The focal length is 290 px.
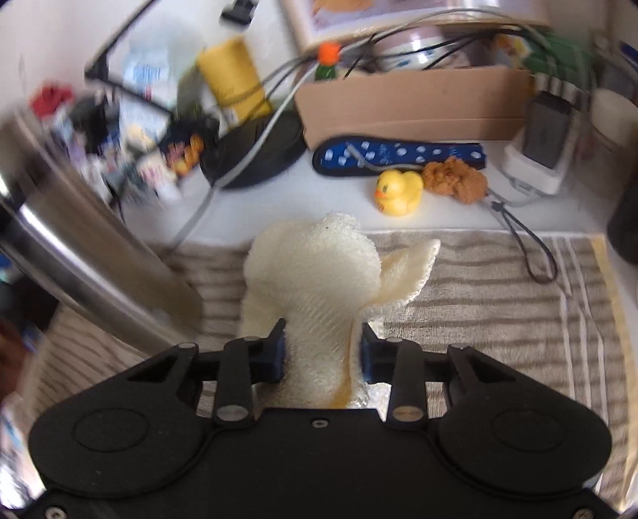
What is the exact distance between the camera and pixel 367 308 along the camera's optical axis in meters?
0.12

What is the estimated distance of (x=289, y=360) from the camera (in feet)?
0.35

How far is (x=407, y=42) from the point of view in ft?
0.89

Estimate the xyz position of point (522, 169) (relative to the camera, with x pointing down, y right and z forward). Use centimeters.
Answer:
(-8.7, 20.3, 23.7)

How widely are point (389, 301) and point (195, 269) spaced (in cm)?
23.5

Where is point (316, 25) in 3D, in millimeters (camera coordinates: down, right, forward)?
(-329, -5, 329)

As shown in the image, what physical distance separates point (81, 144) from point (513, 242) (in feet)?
2.29

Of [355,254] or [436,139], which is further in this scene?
[436,139]

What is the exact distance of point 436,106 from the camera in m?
0.28

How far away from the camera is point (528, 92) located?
23.5cm

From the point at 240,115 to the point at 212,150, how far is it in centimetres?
9.0

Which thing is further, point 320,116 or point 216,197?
point 216,197

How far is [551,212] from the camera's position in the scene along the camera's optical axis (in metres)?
0.22

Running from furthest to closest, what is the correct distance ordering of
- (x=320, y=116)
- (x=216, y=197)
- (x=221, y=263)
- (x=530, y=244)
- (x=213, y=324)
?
(x=216, y=197)
(x=320, y=116)
(x=221, y=263)
(x=213, y=324)
(x=530, y=244)

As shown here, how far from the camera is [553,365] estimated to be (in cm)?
14.9

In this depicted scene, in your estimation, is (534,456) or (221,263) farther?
(221,263)

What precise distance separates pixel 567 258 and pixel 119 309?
0.36 m

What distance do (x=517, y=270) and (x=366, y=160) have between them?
7.82 inches

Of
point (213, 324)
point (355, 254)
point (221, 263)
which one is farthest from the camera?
point (221, 263)

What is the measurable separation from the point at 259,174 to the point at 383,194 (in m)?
0.17

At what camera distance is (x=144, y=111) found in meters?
0.34

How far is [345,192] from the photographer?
1.020 feet

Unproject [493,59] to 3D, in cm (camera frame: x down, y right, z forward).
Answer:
(-25.4, 22.3, 27.0)
